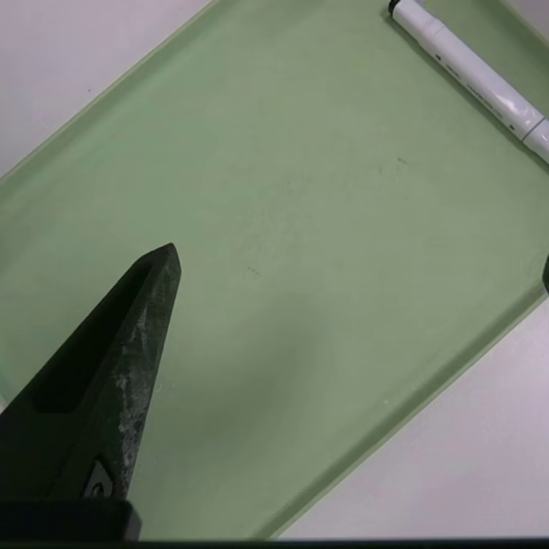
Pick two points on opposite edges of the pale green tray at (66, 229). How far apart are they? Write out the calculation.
Physical size ~ 27.4 cm
Edges: (138, 62), (436, 395)
Apparent size = sqrt((436 - 138)**2 + (395 - 62)**2) = 447 px
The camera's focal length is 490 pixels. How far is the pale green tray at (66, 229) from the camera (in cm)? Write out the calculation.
Distance = focal length * physical size / apparent size = 490 * 27.4 / 447 = 30.0 cm
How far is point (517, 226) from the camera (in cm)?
28.6
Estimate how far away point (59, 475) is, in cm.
6.5
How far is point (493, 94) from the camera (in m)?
0.28
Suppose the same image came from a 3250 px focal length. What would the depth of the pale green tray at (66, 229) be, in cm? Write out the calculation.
Distance = focal length * physical size / apparent size = 3250 * 27.4 / 447 = 199.2 cm
